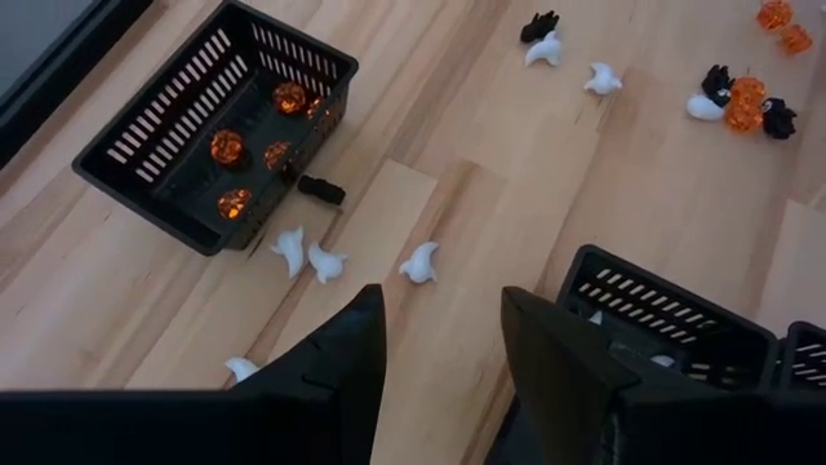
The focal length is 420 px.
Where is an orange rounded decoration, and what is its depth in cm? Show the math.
Pixel: (288, 96)
Edge pixels: (274, 101), (305, 94)
Apparent size = sqrt((305 - 274)^2 + (101 - 94)^2) = 32 px
Physical size ≈ 2.5 cm
Depth = focal length * physical size / apparent size = 420 * 2.5 / 32 = 32.8 cm
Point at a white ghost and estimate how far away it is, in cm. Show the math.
Pixel: (417, 266)
Edge pixels: (416, 283), (419, 246)
Apparent size = sqrt((419 - 416)^2 + (283 - 246)^2) = 37 px
Physical size ≈ 2.5 cm
Depth = focal length * physical size / apparent size = 420 * 2.5 / 37 = 28.4 cm
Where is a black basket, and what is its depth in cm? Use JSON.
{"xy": [145, 162], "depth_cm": 28.5}
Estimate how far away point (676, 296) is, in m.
0.227
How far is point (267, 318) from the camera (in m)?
0.274
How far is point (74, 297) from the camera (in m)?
0.278
